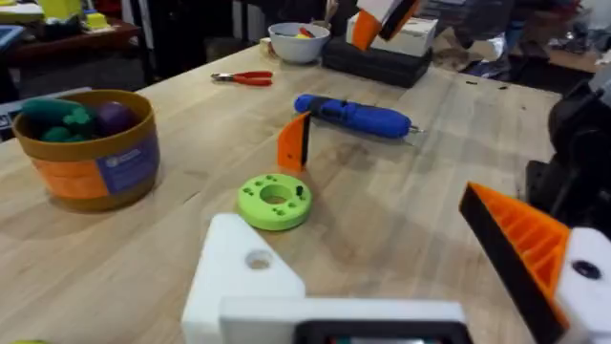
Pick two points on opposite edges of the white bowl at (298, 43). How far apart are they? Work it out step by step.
Actual size ~ 13.2 cm
Edges: (271, 43), (326, 43)
Size in the image = 326 - 271 = 55 px
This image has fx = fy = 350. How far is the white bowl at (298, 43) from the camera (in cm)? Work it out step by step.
Distance = focal length * actual size / size in the image = 350 * 13.2 / 55 = 84.0 cm
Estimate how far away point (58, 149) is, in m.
0.34
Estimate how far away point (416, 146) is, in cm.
57.6
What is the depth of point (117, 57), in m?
3.31
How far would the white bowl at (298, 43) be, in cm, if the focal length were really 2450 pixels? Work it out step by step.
Distance = focal length * actual size / size in the image = 2450 * 13.2 / 55 = 588.0 cm
